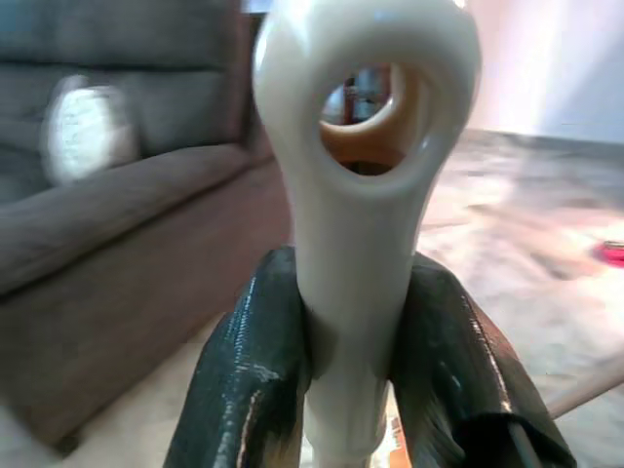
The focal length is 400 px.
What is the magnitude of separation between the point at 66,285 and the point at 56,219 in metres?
0.139

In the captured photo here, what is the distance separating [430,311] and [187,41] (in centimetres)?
103.7

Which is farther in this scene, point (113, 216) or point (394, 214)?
point (113, 216)

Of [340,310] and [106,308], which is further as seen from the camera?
[106,308]

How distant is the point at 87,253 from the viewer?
0.841 m

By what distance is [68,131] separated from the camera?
1.075 metres

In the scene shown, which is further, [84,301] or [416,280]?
[84,301]

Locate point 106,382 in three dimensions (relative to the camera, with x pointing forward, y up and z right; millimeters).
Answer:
(923, -346, -482)

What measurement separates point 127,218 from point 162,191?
95 mm

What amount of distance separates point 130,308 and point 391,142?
0.970 metres

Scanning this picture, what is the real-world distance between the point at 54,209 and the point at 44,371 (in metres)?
0.342

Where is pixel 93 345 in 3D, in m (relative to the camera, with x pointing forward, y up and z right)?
(0.874, -0.246, -0.487)

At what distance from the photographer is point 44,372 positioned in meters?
0.831

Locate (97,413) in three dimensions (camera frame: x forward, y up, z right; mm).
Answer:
(967, -439, -527)

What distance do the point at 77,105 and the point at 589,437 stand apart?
4.750 ft

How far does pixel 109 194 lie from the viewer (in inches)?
33.68

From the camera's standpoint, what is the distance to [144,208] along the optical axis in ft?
2.858

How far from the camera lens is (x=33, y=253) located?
818 millimetres

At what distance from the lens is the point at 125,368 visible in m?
0.950

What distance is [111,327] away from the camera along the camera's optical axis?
89.1cm

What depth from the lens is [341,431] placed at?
9.2 cm
